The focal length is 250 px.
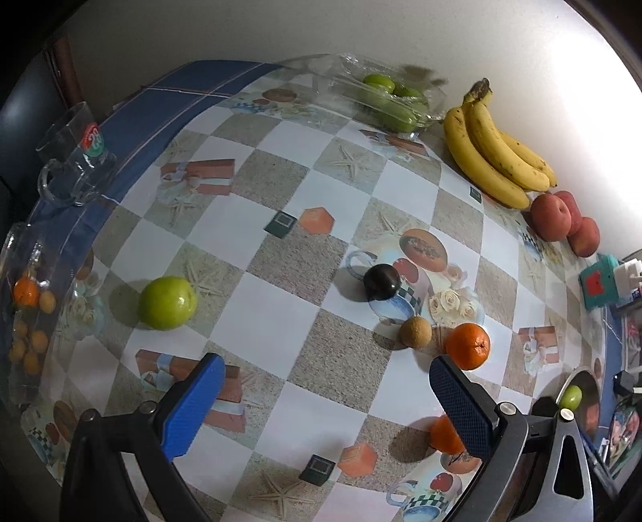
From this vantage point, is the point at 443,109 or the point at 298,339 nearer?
the point at 298,339

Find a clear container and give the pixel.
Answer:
(24, 321)

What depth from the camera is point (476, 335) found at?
165 mm

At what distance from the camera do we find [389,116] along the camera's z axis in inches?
10.11

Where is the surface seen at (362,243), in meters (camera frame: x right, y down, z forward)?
(0.033, -0.034, 0.213)

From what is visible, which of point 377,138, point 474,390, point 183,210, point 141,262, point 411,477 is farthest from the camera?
point 377,138

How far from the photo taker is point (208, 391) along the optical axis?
0.091m

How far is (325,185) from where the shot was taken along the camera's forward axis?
0.227 metres

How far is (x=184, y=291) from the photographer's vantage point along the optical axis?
0.151 meters

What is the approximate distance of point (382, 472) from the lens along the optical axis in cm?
15.0

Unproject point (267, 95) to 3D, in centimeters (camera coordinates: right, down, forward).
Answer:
(-8.4, -27.3, 27.8)

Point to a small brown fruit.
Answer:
(415, 332)

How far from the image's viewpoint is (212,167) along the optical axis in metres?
0.219

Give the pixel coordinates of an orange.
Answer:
(467, 346)

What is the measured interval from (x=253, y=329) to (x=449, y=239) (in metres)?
0.205

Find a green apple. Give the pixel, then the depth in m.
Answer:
(167,302), 0.142 m

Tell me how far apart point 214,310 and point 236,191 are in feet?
0.374

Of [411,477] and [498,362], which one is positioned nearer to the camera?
[411,477]

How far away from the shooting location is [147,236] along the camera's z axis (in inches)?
7.38

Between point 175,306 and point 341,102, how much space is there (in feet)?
1.108

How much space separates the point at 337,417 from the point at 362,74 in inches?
17.77

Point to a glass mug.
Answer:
[76,157]

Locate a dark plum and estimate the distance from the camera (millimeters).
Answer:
[381,282], 181 millimeters
